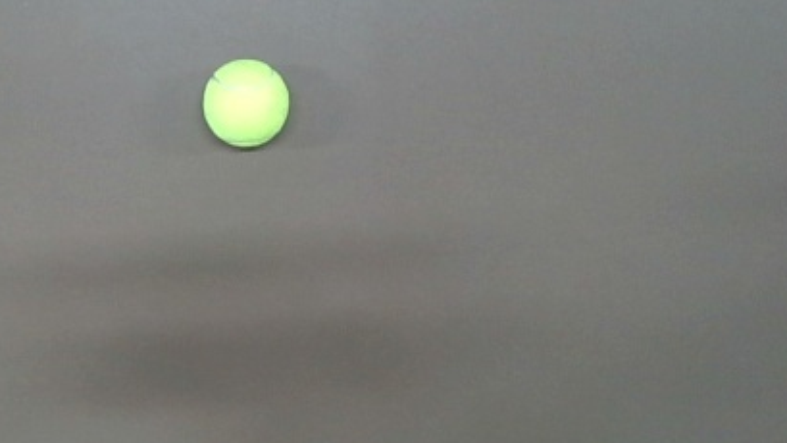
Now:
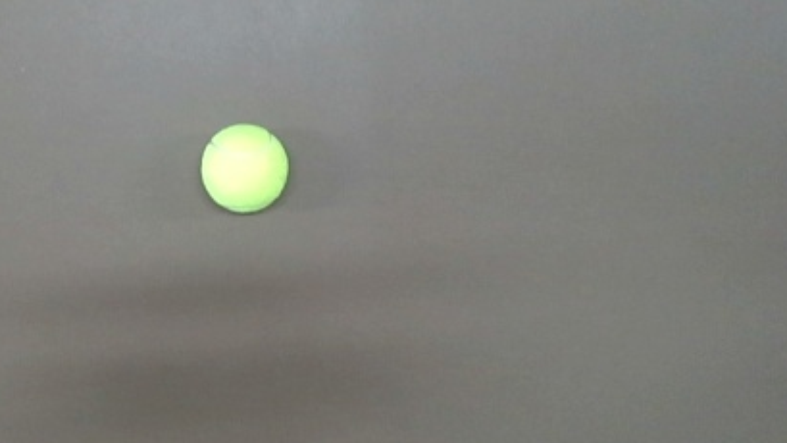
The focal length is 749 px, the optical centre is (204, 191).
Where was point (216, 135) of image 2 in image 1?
[218, 70]
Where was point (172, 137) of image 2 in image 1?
[174, 73]
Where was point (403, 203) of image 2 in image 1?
[402, 139]
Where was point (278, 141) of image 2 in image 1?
[279, 76]
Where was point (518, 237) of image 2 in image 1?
[516, 174]
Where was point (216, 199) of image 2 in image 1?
[218, 134]
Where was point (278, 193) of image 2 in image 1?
[279, 128]
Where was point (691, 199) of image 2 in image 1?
[688, 137]
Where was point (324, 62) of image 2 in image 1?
out of view
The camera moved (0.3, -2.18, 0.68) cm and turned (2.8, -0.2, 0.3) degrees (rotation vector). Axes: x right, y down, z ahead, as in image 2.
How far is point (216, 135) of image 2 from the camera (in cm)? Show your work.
Same point in image 1: (218, 70)
Lens distortion: small
Without the rotation = (218, 70) rotated by (-2.8, 0.2, -0.3) degrees = (220, 107)
Parallax in y = 107 - 135 = -28 px
Pixels from centre = 107 - 191 = -84 px
Depth = (focal length * move down - pixels from centre * move ahead) / parallax = (749 * (-2.18) - (-84) * 0.68) / (-28) = (-1632.82 - (-57.12)) / (-28) = -1575.7 / (-28) = 56.3 cm
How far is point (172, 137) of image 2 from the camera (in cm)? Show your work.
Same point in image 1: (174, 73)
Lens distortion: small
Without the rotation = (174, 73) rotated by (-2.8, 0.2, -0.3) degrees = (176, 110)
Parallax in y = 110 - 137 = -27 px
Pixels from centre = 110 - 191 = -81 px
Depth = (focal length * move down - pixels from centre * move ahead) / parallax = (749 * (-2.18) - (-81) * 0.68) / (-27) = (-1632.82 - (-55.08)) / (-27) = -1577.74 / (-27) = 58.4 cm
